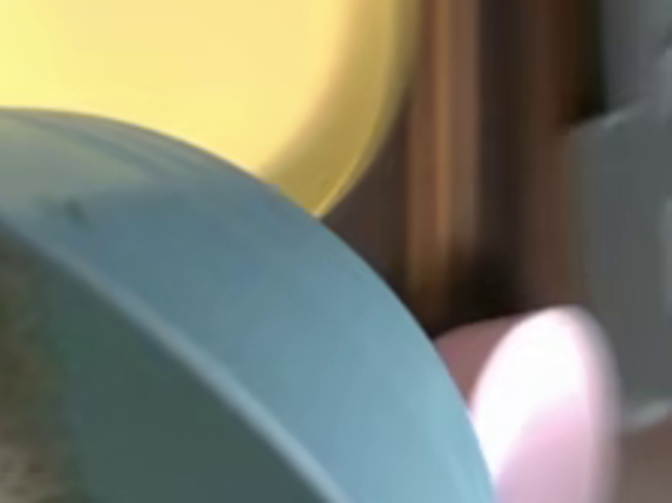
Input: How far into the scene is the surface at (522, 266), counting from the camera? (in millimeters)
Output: Around 459 mm.
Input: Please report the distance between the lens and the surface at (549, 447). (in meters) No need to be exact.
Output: Around 0.43 m.
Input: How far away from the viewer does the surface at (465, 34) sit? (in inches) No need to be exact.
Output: Around 16 in.
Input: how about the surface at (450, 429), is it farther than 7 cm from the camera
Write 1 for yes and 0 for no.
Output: 1
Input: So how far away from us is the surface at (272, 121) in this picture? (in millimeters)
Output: Around 323 mm.
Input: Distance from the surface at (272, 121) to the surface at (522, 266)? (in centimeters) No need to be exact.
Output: Around 18 cm.
